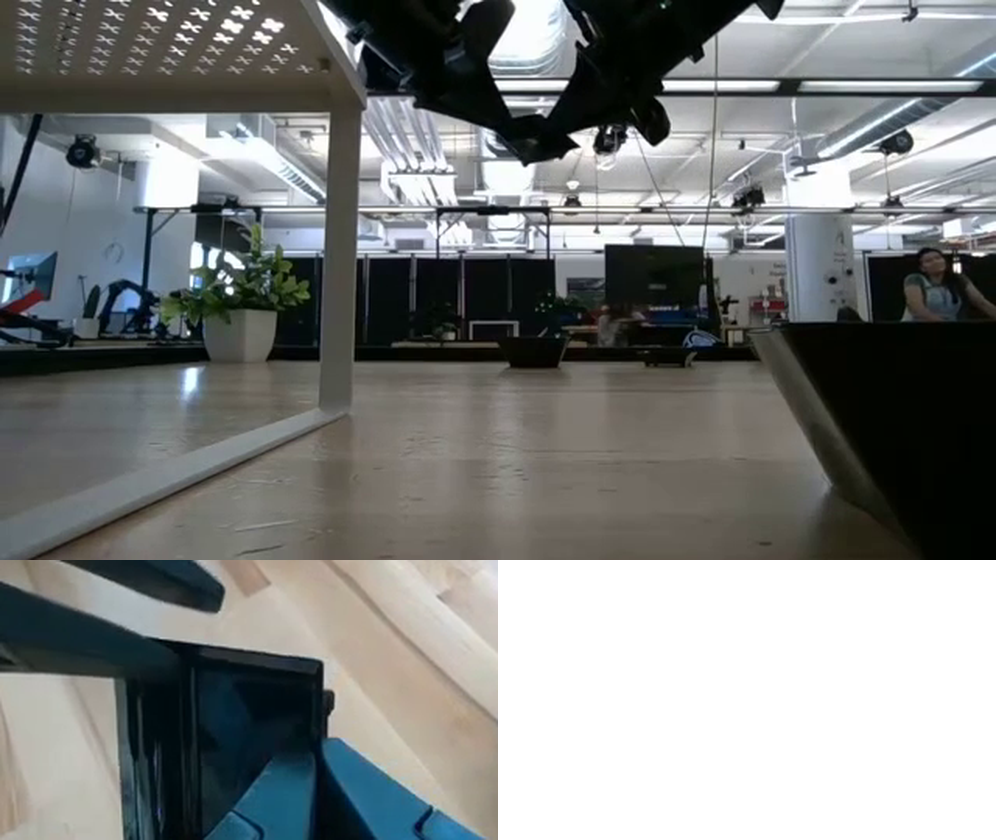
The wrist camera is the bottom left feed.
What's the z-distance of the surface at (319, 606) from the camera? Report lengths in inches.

16.4 in

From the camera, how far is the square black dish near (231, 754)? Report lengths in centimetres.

12.6 cm

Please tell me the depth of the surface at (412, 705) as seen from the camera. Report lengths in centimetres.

35.8 cm

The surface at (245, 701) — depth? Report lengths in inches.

4.8 in

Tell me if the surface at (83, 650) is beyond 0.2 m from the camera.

no

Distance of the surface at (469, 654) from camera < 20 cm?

no

